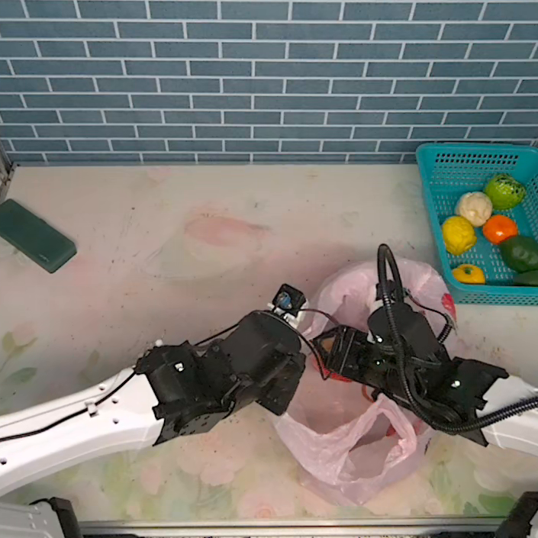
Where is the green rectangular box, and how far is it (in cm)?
(26, 233), 112.1 cm
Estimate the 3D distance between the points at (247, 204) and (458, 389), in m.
0.639
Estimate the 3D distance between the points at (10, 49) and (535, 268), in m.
1.053
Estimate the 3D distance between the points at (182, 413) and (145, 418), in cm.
3.9
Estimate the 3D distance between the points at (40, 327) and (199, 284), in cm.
29.1
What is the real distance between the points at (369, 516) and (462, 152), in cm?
70.7
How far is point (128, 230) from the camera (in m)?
1.128
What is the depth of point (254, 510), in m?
0.802
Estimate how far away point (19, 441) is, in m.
0.453
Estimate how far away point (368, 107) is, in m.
1.162
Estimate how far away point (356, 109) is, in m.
1.169
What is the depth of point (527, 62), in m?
1.083
